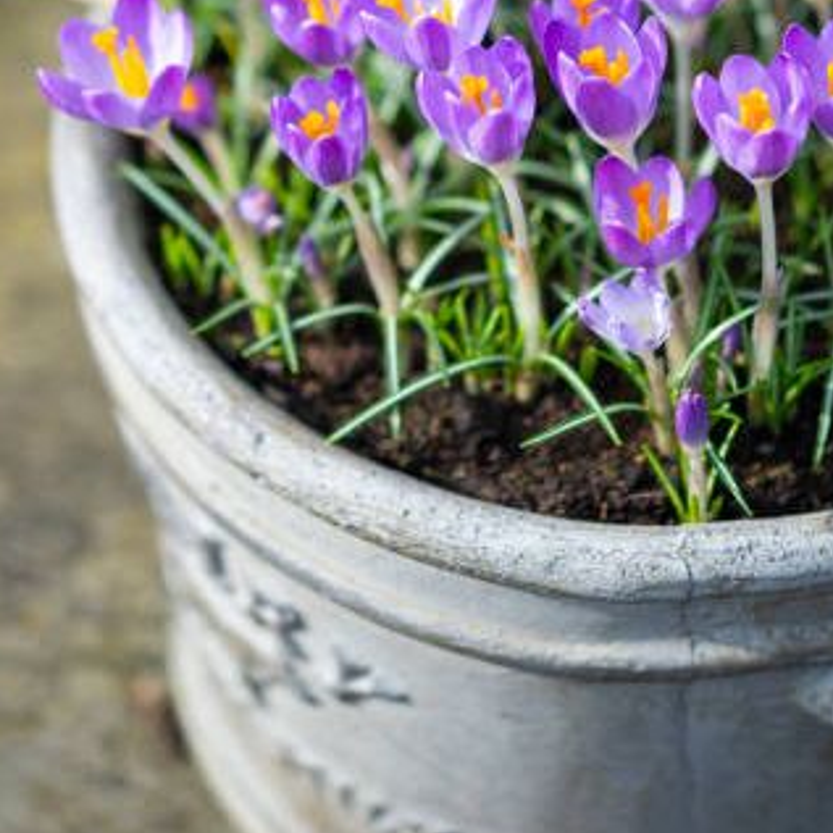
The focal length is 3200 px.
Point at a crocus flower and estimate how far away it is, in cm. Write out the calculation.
Pixel: (122, 64)
Opposite edges: (53, 106), (187, 22)
Apparent size = sqrt((187 - 53)**2 + (106 - 22)**2) = 158 px
Actual size ~ 4.4 cm
Depth = focal length * actual size / apparent size = 3200 * 4.4 / 158 = 89.1 cm
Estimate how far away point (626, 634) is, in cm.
86.9
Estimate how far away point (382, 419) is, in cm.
92.9
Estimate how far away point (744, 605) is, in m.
0.86
